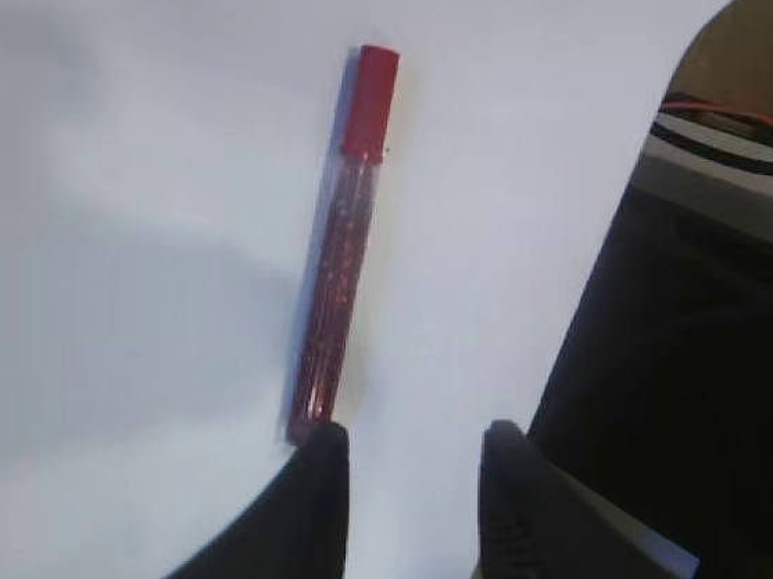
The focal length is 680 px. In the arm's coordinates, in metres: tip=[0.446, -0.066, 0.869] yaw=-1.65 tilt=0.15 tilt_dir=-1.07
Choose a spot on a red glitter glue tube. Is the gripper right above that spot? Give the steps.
Red glitter glue tube: at (340, 245)
Going straight down, the gripper lands at: (370, 293)
Error right in the picture ≈ -0.010 m
Error up in the picture ≈ 0.018 m
Picture right, in the arm's axes = (cos(yaw), sin(yaw)) = (cos(-1.65), sin(-1.65)) = (-0.079, -0.997)
Picture up, in the arm's axes = (-sin(yaw), cos(yaw)) = (0.997, -0.079)
Move = error right × picture right + error up × picture up = -0.010 × (-0.079, -0.997) + 0.018 × (0.997, -0.079) = (0.019, 0.009) m
Goal = tip + move = (0.446, -0.066) + (0.019, 0.009) = (0.465, -0.057) m
Distance to move = √(0.019² + 0.009²) = 0.021 m
Lined up (within 0.02 m)? 0.021 ≥ 0.02, so no
